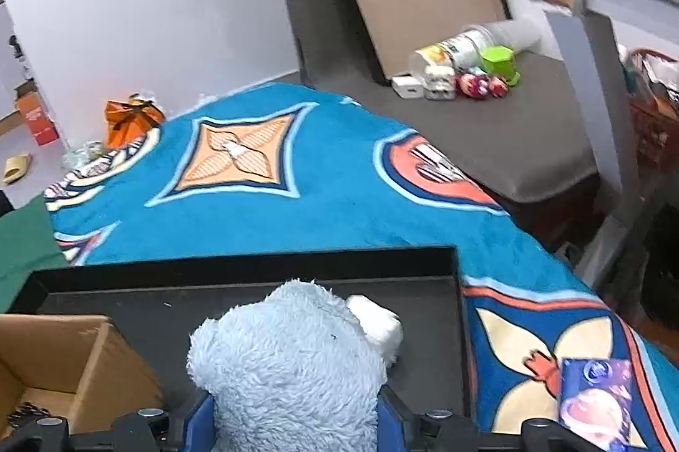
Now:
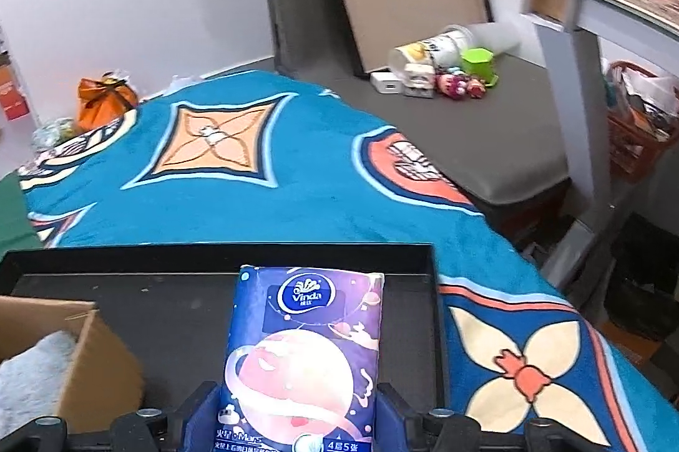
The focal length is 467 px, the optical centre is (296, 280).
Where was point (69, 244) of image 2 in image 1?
[94, 262]
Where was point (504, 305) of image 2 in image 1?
[532, 304]
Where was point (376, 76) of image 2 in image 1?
[397, 82]
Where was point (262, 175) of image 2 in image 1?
[284, 186]
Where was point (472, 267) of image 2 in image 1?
[498, 266]
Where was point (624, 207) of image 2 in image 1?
[655, 199]
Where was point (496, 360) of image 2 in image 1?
[526, 362]
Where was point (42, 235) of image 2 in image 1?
[68, 255]
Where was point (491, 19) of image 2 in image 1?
[509, 17]
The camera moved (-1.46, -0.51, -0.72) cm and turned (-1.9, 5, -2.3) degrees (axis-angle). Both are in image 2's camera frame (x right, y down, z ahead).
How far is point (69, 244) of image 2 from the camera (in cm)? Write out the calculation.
Same point in image 1: (94, 262)
Lens distortion: too large to triangulate
Depth ≈ 45.8 cm
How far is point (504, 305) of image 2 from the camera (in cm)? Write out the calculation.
Same point in image 1: (532, 304)
Lens distortion: too large to triangulate
Depth ≈ 33.5 cm
